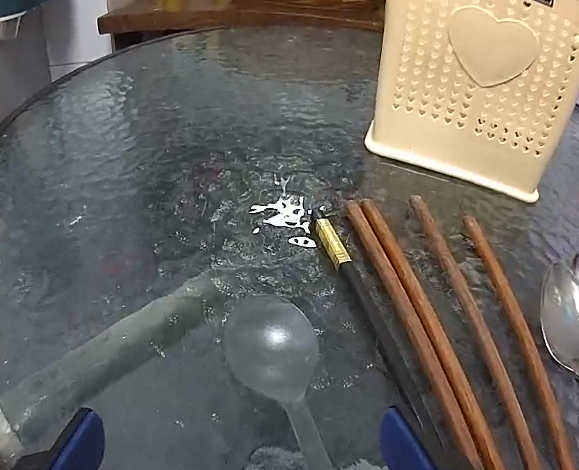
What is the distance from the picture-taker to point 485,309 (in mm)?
192

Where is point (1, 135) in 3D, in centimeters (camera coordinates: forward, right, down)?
(30.1, -24.2, -9.5)

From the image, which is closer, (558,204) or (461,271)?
(461,271)

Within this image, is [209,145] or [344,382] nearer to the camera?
[344,382]

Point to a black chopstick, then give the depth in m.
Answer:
(355,280), 0.193 m

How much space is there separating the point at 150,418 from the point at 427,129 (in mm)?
240

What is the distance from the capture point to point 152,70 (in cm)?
41.7

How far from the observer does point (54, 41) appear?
0.783 metres

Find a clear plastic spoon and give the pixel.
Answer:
[280, 363]

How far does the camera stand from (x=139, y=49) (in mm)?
485

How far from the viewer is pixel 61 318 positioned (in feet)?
0.545

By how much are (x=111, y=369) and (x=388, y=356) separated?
0.364 feet

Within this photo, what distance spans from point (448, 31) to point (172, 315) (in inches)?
8.71

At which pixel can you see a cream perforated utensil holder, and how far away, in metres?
(482, 63), 0.228 metres

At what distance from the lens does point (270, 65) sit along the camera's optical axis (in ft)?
1.440

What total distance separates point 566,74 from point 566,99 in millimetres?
17

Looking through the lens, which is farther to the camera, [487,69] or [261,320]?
[487,69]

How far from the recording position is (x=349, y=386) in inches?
6.12

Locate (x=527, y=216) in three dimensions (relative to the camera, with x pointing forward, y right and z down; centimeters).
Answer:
(26.2, 16.3, -1.8)

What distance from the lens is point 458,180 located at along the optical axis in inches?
11.12

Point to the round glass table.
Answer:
(120,161)
